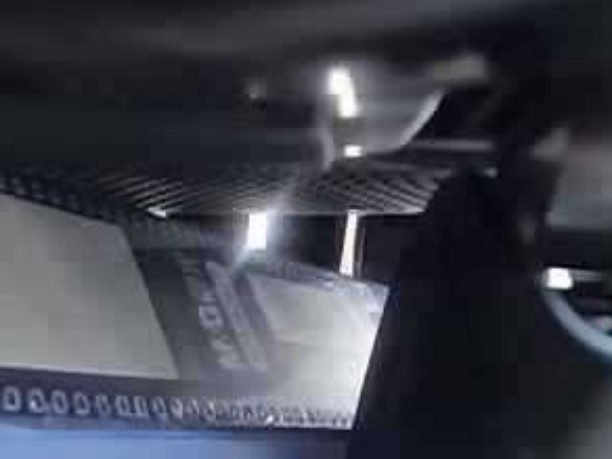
(1) Where along the depth axis is the point at (531, 112), counting from the camera in inches? A rough figure will do. Just the number.
Solution: 2
(2) Depth estimate for the point at (32, 49), please. I need it in inches. A rough figure will do. Just the number.
Solution: 2
(3) Depth reading at the point at (275, 126) in inches? A rough figure will do. Just the number.
Solution: 2
(4) In this picture, how far from the camera is the point at (539, 30) in inches? A rough figure will do. Just the number.
Solution: 2
(5) Tell me the distance between the point at (275, 126) and the point at (581, 294). I need it in inches. A rough figure will do. Just the number.
Solution: 1
